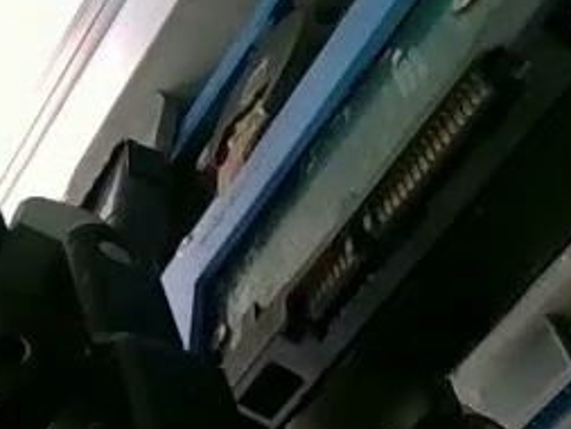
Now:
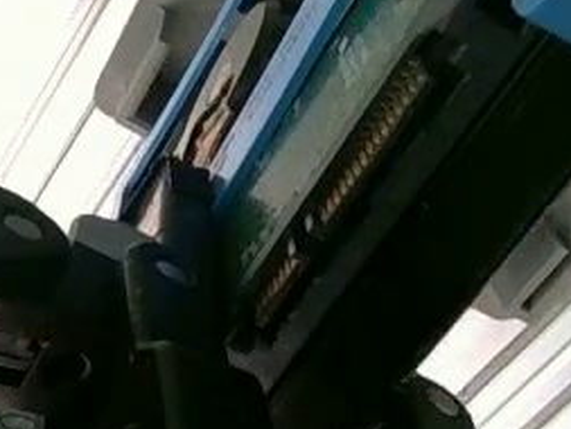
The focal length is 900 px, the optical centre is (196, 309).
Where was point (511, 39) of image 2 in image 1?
moved
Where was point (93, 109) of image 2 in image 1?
hidden
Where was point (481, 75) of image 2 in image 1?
moved
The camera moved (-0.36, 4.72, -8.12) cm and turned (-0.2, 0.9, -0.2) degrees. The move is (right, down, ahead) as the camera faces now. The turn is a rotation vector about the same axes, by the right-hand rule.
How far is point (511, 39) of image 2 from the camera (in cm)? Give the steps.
Match in image 1: it moved, so can't triangulate
Depth by eye ≈ 10.1 cm
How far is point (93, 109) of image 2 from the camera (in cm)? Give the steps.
Match in image 1: hidden, so can't triangulate
Depth by eye ≈ 35.7 cm
